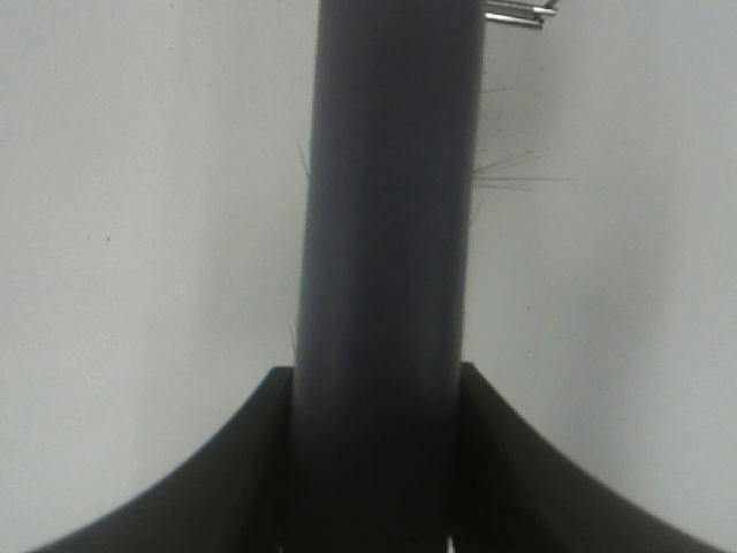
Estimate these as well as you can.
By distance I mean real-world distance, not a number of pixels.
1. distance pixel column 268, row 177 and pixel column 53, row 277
About 81 mm.
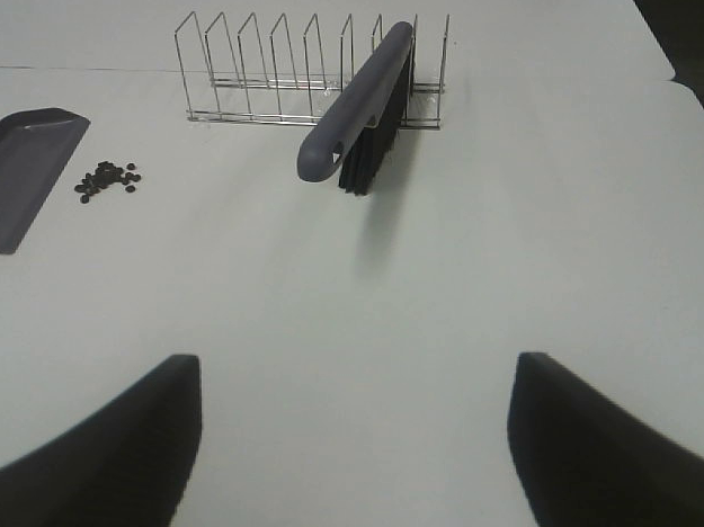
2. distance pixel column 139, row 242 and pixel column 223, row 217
About 80 mm.
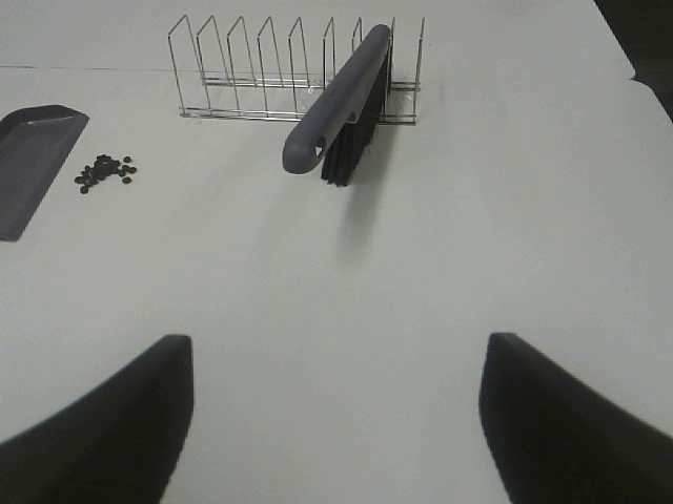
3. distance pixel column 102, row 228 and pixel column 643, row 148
About 585 mm.
